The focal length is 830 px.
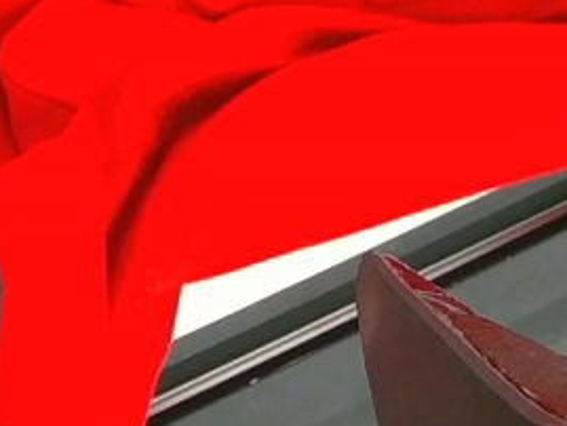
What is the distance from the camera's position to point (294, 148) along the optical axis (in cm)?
31.1

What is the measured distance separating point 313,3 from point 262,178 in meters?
0.07

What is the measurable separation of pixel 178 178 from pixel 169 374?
0.12 meters

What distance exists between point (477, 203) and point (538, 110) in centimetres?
6.8

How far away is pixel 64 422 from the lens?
0.680 feet

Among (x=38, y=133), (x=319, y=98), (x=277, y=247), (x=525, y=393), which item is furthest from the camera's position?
(x=277, y=247)

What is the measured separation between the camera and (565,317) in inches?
17.99

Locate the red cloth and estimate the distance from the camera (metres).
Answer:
[95, 397], 0.213 metres

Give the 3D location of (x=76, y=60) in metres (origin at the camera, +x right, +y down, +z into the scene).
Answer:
(-0.069, -0.051, 0.269)

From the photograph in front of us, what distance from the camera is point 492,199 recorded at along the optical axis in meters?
0.41

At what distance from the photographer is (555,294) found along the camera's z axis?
17.64 inches

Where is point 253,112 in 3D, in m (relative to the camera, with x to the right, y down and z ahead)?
(-0.011, -0.035, 0.292)

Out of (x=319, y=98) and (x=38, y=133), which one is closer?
(x=38, y=133)

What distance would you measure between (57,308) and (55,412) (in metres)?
0.03

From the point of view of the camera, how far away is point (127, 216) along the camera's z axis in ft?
0.90

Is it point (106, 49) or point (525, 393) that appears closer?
point (525, 393)

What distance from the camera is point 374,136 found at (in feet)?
1.08

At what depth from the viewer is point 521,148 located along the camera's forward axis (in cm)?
36.7
